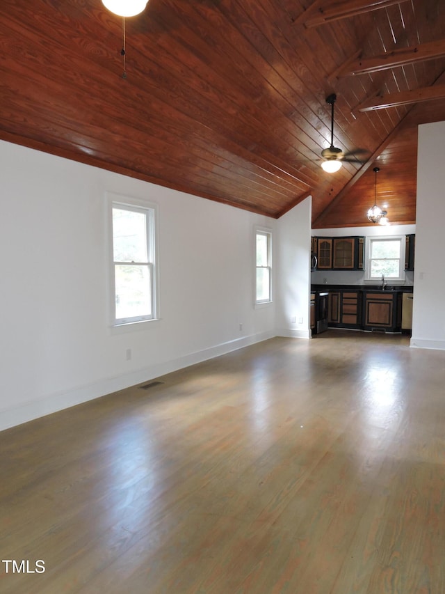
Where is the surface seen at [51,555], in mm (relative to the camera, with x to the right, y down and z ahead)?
(-772, 1167, 1814)

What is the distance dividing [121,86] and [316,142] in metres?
3.40

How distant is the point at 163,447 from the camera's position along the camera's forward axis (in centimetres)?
293

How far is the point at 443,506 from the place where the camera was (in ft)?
7.18

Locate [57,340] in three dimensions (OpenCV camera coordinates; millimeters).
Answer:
(-1502, 398, 3648)

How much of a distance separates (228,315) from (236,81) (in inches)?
138

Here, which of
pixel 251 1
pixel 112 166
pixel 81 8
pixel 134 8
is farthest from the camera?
pixel 112 166

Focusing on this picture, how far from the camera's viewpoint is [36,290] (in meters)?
3.45

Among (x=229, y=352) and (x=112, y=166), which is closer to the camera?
(x=112, y=166)

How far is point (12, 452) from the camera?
2.83 metres

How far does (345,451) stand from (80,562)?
6.08ft

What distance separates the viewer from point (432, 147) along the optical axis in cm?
655

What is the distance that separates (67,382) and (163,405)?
92cm

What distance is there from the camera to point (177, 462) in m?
2.70

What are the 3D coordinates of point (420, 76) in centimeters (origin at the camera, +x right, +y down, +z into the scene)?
(276, -308, 561)

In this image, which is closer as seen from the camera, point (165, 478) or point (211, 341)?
point (165, 478)

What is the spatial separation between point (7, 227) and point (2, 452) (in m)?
1.71

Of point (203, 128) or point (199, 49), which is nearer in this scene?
point (199, 49)

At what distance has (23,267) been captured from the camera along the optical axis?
3.34m

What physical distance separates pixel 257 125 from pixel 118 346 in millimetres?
2963

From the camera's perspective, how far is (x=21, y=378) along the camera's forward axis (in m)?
3.36

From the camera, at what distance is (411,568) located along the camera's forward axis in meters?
1.72

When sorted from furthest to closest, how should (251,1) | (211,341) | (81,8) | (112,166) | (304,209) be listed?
(304,209)
(211,341)
(112,166)
(251,1)
(81,8)
